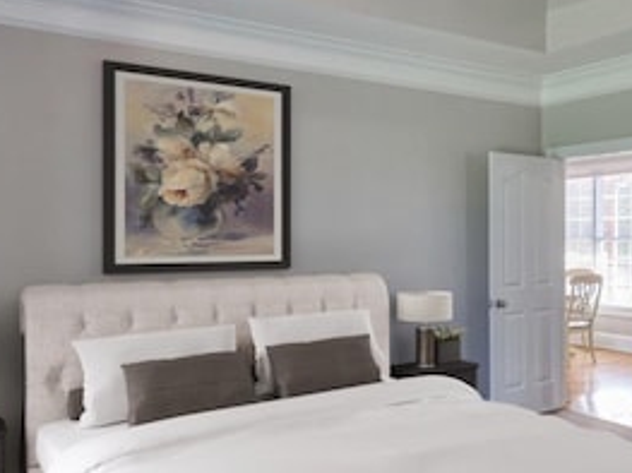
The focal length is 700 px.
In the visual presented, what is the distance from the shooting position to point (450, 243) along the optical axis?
5140 millimetres

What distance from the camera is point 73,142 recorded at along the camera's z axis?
3888 mm

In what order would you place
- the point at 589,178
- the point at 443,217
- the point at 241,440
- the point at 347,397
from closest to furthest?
1. the point at 241,440
2. the point at 347,397
3. the point at 443,217
4. the point at 589,178

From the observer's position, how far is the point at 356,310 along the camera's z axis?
166 inches

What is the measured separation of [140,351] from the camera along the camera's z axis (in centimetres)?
344

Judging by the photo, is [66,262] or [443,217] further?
[443,217]

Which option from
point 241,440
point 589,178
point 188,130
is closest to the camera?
point 241,440

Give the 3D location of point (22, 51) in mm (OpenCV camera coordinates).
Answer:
(-1473, -940, 3798)

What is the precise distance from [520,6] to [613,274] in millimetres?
5508

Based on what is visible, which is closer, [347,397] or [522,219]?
[347,397]

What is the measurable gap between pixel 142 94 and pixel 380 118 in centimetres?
162

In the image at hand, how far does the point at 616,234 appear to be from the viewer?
350 inches

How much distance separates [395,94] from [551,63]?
47.3 inches

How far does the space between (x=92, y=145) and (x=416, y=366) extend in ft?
7.74

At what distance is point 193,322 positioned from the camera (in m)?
3.87

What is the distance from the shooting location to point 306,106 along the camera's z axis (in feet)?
14.9

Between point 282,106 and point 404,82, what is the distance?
3.31ft

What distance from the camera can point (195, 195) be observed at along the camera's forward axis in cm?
416

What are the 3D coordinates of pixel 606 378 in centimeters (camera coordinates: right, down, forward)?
(300, 146, 688)

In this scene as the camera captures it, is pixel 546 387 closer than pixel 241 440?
No

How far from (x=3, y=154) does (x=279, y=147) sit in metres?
1.51

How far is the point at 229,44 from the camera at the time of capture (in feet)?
14.0

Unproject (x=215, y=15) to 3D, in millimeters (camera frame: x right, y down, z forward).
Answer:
(-550, -1246, 4095)
